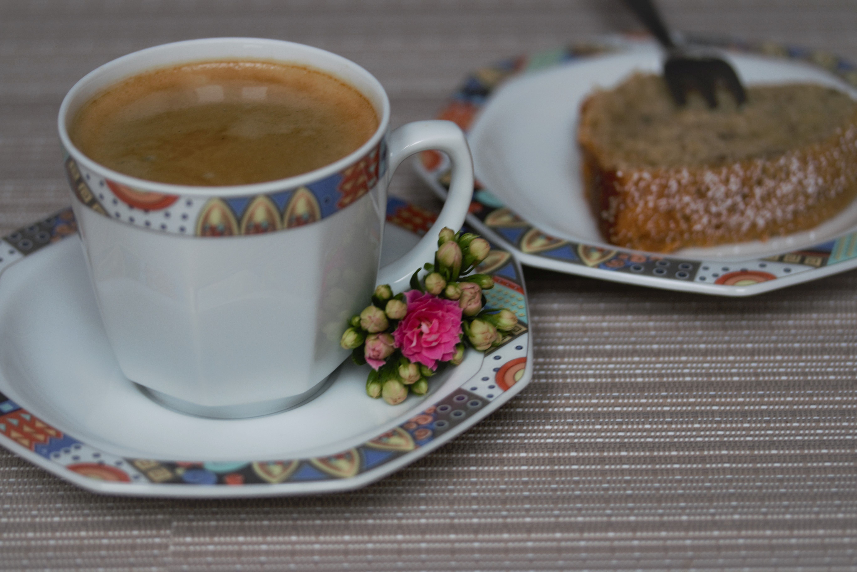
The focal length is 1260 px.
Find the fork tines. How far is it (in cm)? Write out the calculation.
Pixel: (701, 78)
Edge pixels: (663, 71), (743, 87)
Size in pixels = √((743 - 663)² + (87 - 71)²) = 82 px
Real size ≈ 2.7 cm
Depth = focal length × real size / size in pixels = 1260 × 2.7 / 82 = 41.5 cm
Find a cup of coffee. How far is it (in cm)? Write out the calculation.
Pixel: (237, 213)
Edge pixels: (200, 411), (275, 41)
Size in pixels = √((275 - 200)² + (411 - 41)²) = 378 px
Real size ≈ 8.5 cm
Depth = focal length × real size / size in pixels = 1260 × 8.5 / 378 = 28.3 cm
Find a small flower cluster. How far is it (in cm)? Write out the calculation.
Pixel: (427, 321)
Edge pixels: (367, 379), (488, 250)
Size in pixels = √((488 - 367)² + (379 - 250)²) = 177 px
Real size ≈ 4.2 cm
Depth = focal length × real size / size in pixels = 1260 × 4.2 / 177 = 29.9 cm
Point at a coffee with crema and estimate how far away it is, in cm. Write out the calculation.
Pixel: (224, 123)
Edge pixels: (70, 130), (376, 115)
Size in pixels = √((376 - 70)² + (130 - 115)²) = 306 px
Real size ≈ 7.2 cm
Depth = focal length × real size / size in pixels = 1260 × 7.2 / 306 = 29.6 cm
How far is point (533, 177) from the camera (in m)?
0.407
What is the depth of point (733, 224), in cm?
37.3
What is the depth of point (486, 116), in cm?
42.2
